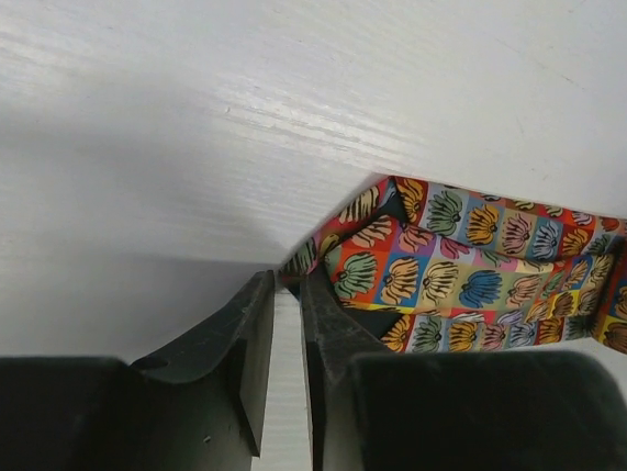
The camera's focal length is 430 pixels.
**Determine whether the surface at x=295, y=171 is positioned at a distance of less than 13 inches from the camera.**
yes

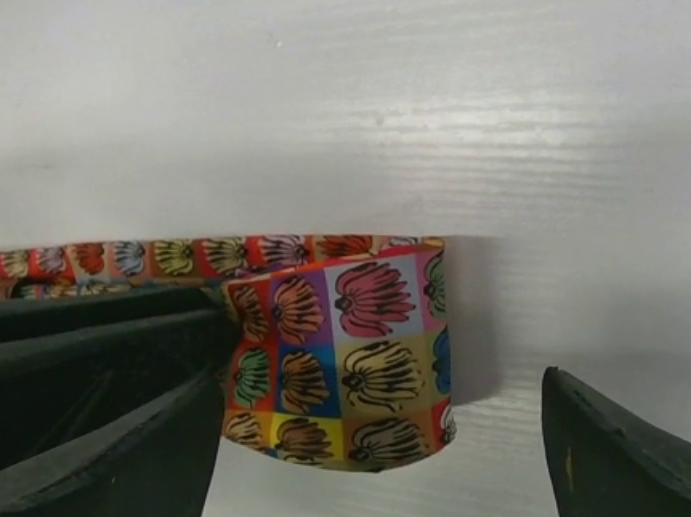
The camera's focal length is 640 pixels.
**Determine whether the surface at x=542, y=309 is positioned at a distance of less than 4 inches from the camera.**
no

